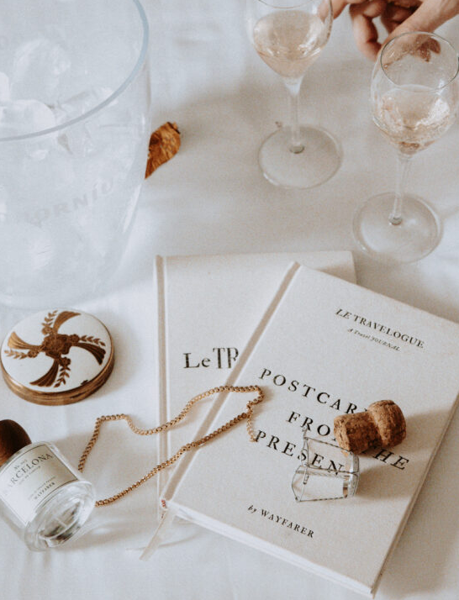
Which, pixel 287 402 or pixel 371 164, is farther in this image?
pixel 371 164

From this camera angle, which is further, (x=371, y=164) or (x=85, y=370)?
(x=371, y=164)

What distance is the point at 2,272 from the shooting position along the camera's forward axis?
28.5 inches

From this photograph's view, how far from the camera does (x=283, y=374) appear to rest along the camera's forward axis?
0.69m

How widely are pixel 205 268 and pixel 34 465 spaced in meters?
0.26

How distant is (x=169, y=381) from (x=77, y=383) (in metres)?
0.09

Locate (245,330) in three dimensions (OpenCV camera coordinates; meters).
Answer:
(0.02, 0.03, 0.73)

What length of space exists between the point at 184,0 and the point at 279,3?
0.20 metres

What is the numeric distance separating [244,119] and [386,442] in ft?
1.44

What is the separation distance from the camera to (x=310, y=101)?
90 cm

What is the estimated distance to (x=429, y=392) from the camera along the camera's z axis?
0.67 m

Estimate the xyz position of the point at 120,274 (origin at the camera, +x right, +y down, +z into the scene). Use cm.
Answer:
(-11, -3, 79)

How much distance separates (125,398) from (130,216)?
0.61 feet

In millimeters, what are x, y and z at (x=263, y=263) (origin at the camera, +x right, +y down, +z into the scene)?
(35, -37, 761)

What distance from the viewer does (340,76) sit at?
0.91m

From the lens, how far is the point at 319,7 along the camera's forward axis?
75 centimetres

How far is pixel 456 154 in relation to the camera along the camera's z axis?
84 cm

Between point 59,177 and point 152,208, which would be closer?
point 59,177

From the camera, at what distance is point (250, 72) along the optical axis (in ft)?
2.97

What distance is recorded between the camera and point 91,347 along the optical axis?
72 centimetres

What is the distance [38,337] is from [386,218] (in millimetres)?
383
